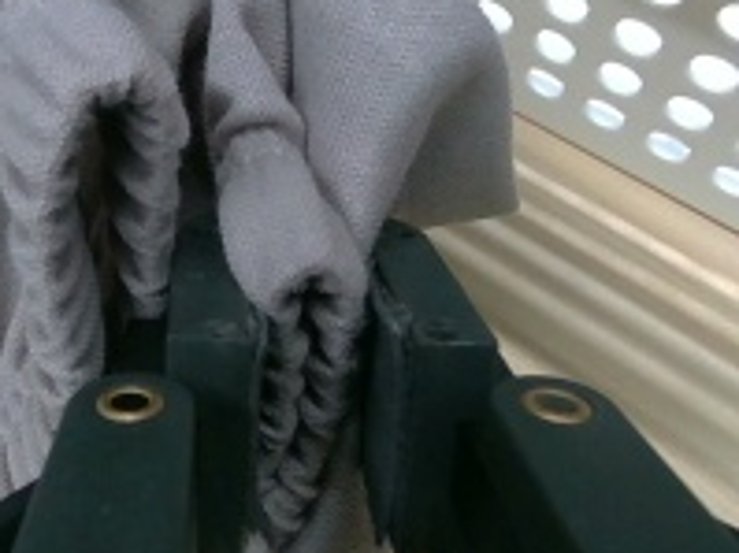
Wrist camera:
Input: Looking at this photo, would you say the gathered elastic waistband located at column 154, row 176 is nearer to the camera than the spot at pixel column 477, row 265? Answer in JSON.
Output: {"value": true}
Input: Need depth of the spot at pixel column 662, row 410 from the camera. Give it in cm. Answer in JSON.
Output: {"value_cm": 19.4}
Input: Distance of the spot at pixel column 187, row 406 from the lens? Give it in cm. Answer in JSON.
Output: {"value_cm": 6.8}
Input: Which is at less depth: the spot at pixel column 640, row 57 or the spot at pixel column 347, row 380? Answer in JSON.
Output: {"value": "spot at pixel column 347, row 380"}
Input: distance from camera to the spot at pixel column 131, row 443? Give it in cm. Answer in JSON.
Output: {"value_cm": 6.3}
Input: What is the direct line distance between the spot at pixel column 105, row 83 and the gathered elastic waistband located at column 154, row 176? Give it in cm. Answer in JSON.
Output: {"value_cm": 1.3}
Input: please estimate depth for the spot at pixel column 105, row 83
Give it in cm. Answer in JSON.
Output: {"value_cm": 7.7}
